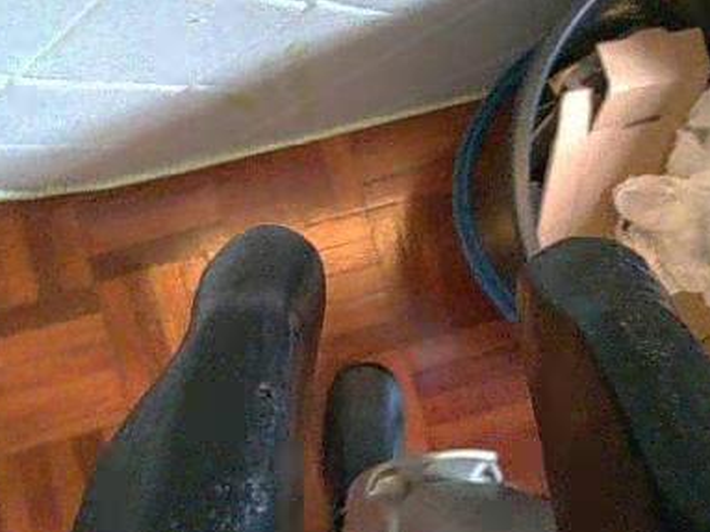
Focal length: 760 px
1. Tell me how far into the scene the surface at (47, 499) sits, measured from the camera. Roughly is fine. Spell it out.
twenty-five inches
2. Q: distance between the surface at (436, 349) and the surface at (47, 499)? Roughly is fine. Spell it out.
fourteen inches
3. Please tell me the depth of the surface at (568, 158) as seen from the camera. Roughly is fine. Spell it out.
eighteen inches
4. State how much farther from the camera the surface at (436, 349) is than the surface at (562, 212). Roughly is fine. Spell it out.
seven inches
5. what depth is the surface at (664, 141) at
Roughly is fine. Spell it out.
nineteen inches
